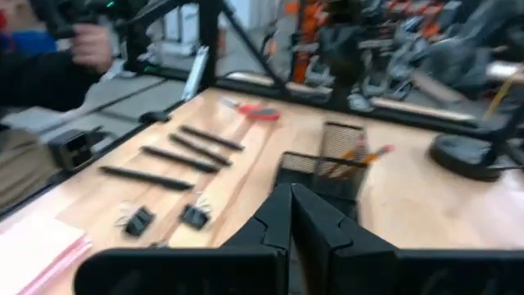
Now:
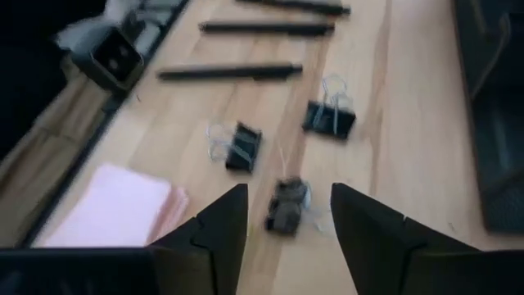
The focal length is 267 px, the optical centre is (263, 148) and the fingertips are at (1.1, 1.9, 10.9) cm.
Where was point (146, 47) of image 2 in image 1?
[98, 150]
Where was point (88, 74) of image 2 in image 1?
[53, 156]
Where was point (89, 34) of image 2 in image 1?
[68, 132]
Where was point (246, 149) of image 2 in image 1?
[141, 223]
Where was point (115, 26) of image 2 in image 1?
[86, 132]
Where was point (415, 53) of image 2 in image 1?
[253, 194]
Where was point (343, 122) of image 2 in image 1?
[201, 219]
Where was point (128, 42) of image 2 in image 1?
[88, 143]
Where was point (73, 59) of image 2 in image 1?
[49, 144]
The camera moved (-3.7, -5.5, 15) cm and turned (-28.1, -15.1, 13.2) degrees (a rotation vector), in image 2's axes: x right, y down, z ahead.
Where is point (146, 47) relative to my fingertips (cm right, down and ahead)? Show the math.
Match in image 1: (98, 150)
Lens distortion: small
Without the rotation = (98, 150) rotated by (28.1, 15.1, -13.2) degrees = (164, 48)
Disparity in x = 164 - 146 = 18 px
Pixels from centre = 164 - 263 = -99 px
Depth = (focal length * move right - pixels from centre * move ahead) / disparity = (267 * (-3.7) - (-99) * 15) / 18 = (-987.9 - (-1485)) / 18 = 497.1 / 18 = 27.6 cm
Right of the camera ~ -12.2 cm
Down from the camera ~ -10.6 cm
From the fingertips = (right, down, depth) - fingertips = (-12.2, -10.6, 27.6) - (1.1, 1.9, 10.9) = (-13.3, -12.5, 16.7) cm
Between the fingers? no
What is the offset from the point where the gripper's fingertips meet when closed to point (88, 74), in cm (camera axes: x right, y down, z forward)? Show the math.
Match in image 1: (53, 156)
Lens distortion: small
Without the rotation = (53, 156) rotated by (28.1, 15.1, -13.2) degrees = (132, 65)
Disparity in x = 132 - 88 = 44 px
Pixels from centre = 132 - 263 = -131 px
Depth = (focal length * move right - pixels from centre * move ahead) / disparity = (267 * (-3.7) - (-131) * 15) / 44 = (-987.9 - (-1965)) / 44 = 977.1 / 44 = 22.2 cm
Right of the camera = (x - centre x) * depth / focal length = (88 - 263) * 22.2 / 267 = -14.6 cm
Down from the camera = (y - centre y) * depth / focal length = (74 - 148) * 22.2 / 267 = -6.2 cm
From the fingertips = (right, down, depth) - fingertips = (-14.6, -6.2, 22.2) - (1.1, 1.9, 10.9) = (-15.7, -8.1, 11.3) cm
Between the fingers? no
